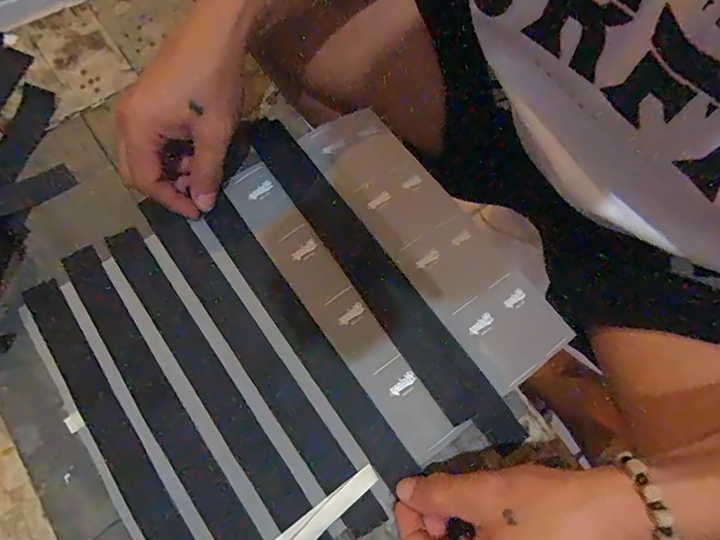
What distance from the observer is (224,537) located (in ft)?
0.96

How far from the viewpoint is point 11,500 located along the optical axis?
0.29m

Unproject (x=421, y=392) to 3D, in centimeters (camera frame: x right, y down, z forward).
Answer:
(4.3, 8.7, 31.5)

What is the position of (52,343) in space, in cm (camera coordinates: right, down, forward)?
(-22.8, 5.4, 33.0)

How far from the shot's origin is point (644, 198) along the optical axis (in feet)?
0.97

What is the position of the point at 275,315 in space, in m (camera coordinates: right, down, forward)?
(-0.062, 0.033, 0.330)

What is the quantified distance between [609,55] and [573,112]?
0.05 meters

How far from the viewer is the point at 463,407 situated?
0.31m

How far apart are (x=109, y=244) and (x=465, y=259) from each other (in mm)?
281

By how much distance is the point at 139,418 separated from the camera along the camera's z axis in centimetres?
32.2

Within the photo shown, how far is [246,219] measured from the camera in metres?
0.35

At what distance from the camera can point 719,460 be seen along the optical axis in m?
0.23

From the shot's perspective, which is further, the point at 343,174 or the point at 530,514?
the point at 343,174

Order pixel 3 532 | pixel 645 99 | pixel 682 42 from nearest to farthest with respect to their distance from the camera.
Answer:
pixel 682 42
pixel 645 99
pixel 3 532

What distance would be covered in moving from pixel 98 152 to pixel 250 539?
0.33 m

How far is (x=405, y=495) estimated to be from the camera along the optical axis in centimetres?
28.7

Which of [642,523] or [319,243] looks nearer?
[642,523]

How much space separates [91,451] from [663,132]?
16.12 inches

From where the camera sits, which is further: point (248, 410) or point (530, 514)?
point (248, 410)

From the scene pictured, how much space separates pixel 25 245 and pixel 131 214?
0.08m

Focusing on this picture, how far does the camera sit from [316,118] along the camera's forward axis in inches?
17.61

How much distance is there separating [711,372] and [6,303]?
21.19 inches

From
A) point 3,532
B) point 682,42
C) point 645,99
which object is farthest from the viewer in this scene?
point 3,532
